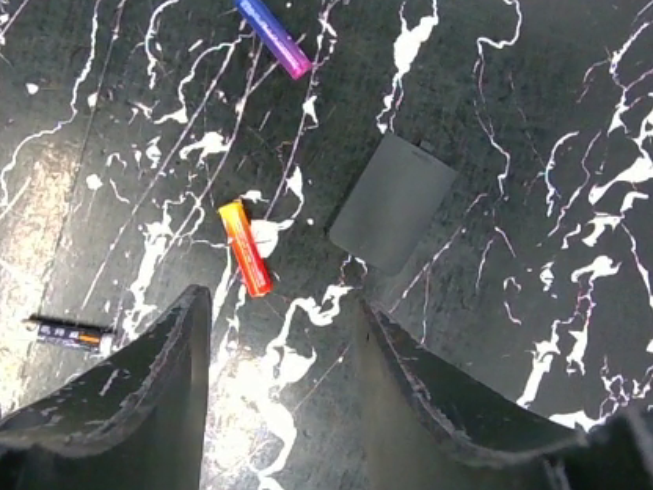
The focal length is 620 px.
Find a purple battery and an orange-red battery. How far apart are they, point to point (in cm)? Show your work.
Purple battery: pixel (251, 7), depth ~ 26.1 cm
Orange-red battery: pixel (234, 219), depth ~ 27.1 cm
Offset across the image ~ 9.0 cm
Depth offset = 27.1 - 26.1 = 1.0 cm
Total distance = sqrt(offset across the image**2 + depth offset**2) = sqrt(9.0**2 + 1.0**2) = 9.1 cm
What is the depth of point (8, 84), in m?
0.270
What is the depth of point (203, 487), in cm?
5.6
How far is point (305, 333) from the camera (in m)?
0.287
